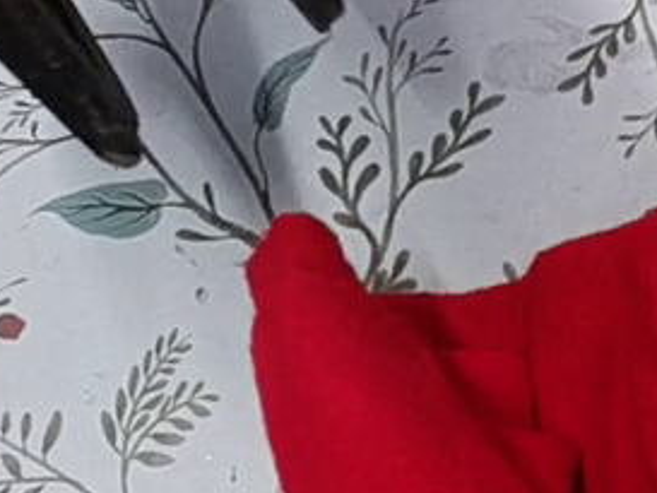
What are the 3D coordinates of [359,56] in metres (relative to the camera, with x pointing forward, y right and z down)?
(0.172, 0.006, -0.041)

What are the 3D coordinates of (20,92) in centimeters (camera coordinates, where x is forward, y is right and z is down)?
(20.2, -8.1, -3.9)

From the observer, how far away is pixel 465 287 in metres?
0.134

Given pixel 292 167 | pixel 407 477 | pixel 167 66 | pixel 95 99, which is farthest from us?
pixel 167 66

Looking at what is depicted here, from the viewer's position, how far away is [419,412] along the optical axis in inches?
3.61

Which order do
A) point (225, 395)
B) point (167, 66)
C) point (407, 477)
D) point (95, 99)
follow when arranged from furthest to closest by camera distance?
1. point (167, 66)
2. point (225, 395)
3. point (95, 99)
4. point (407, 477)

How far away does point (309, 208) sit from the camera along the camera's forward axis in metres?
0.152

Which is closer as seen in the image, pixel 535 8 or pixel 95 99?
pixel 95 99

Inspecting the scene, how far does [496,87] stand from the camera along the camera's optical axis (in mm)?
156

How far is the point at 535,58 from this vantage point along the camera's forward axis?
158mm

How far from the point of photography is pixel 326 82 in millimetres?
171

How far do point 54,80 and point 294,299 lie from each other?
0.045m

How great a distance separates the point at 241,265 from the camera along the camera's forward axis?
0.149m

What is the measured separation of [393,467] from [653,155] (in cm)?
8.2

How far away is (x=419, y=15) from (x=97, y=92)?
0.286 ft

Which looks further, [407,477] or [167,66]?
[167,66]

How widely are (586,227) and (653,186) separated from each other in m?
0.015

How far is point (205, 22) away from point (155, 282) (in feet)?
0.244

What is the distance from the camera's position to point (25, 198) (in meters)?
0.178

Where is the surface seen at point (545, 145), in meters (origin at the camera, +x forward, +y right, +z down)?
(0.145, 0.039, -0.018)

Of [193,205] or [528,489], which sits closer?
[528,489]

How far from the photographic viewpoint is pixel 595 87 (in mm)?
149

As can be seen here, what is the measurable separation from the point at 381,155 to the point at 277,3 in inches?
2.34
